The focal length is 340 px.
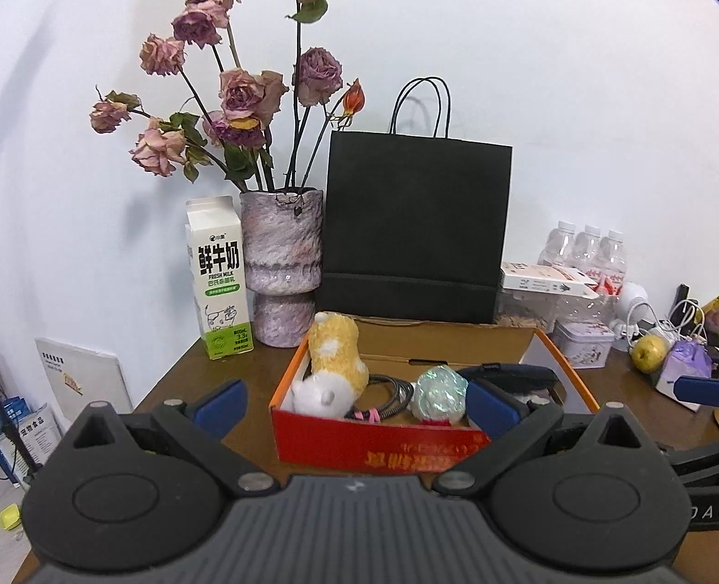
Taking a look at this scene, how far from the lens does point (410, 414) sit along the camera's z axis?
1.222ft

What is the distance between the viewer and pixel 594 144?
1.583 ft

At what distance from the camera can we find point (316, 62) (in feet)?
1.071

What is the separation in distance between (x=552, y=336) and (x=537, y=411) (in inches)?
20.69

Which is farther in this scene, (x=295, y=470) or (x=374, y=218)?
(x=374, y=218)

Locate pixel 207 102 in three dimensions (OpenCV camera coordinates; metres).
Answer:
(-0.273, -0.343, 0.508)

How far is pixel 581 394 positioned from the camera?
1.024 feet

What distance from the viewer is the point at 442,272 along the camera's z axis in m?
0.470

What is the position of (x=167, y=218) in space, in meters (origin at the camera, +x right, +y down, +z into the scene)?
(-0.375, -0.144, 0.585)

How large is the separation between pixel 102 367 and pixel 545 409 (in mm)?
988

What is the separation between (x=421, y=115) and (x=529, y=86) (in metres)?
0.209

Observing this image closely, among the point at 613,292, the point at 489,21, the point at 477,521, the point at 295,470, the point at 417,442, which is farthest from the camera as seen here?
the point at 613,292

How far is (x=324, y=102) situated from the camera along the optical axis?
36.2cm

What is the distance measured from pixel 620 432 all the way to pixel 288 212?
442 mm

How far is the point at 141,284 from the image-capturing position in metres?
0.636

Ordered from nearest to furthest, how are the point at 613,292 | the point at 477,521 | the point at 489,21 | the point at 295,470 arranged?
the point at 477,521
the point at 295,470
the point at 489,21
the point at 613,292

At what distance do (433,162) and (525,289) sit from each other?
0.217 metres

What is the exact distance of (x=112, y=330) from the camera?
0.682 metres

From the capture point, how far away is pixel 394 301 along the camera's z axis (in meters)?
0.489

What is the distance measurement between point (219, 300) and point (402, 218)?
278mm

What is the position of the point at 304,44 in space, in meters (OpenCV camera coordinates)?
(-0.093, -0.424, 0.469)

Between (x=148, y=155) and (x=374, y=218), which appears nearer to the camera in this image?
(x=148, y=155)
